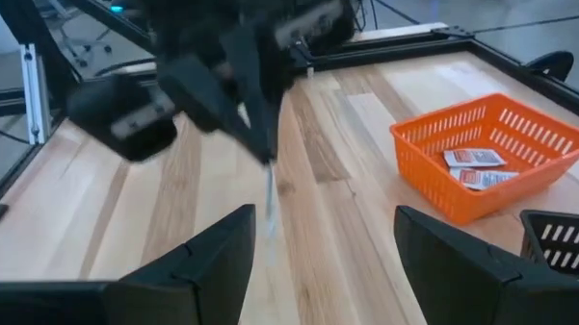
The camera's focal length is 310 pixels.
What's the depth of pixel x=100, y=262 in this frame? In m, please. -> Somewhere near 0.288 meters.
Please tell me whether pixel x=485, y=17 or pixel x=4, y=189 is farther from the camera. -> Pixel x=485, y=17 is further.
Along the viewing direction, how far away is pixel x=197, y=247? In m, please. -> About 0.073 meters from the camera.
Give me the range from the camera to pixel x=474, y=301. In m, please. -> Its depth is about 0.065 meters.
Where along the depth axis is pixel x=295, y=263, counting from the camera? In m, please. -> I'd say 0.269 meters.
